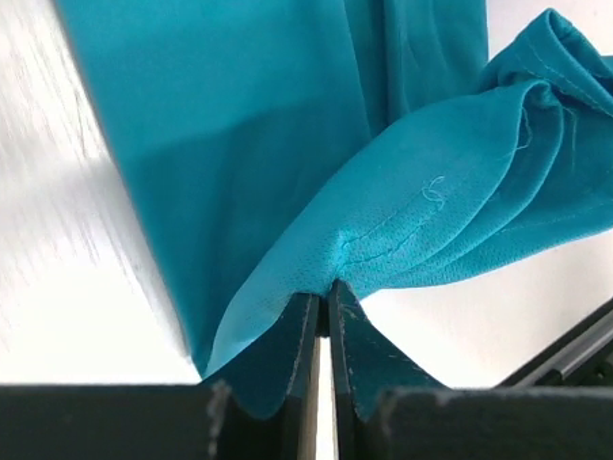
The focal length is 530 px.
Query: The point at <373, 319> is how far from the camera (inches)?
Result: approximately 12.4 inches
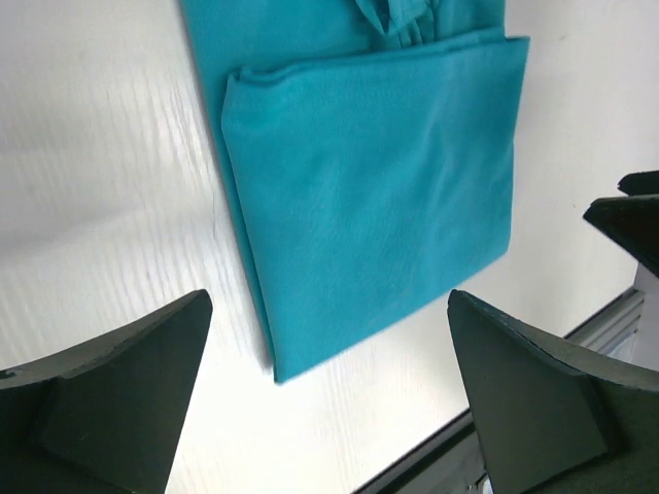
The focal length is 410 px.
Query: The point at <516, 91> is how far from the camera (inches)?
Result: approximately 11.5 inches
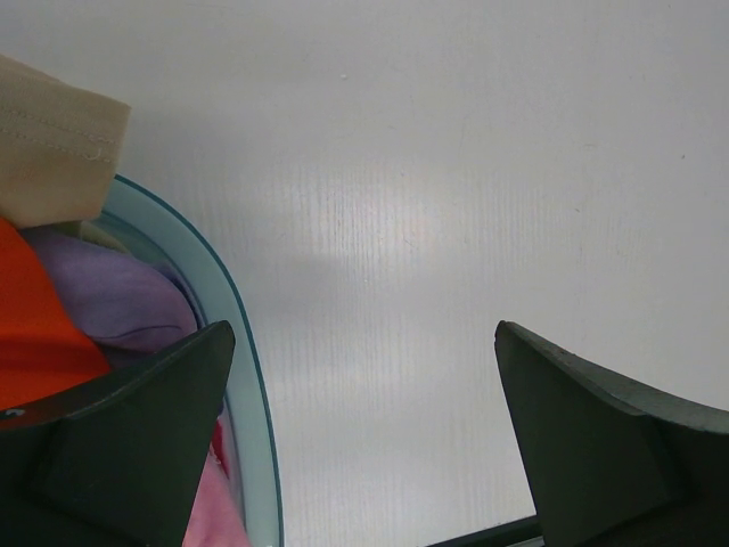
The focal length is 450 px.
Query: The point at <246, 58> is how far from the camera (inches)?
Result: approximately 8.6 inches
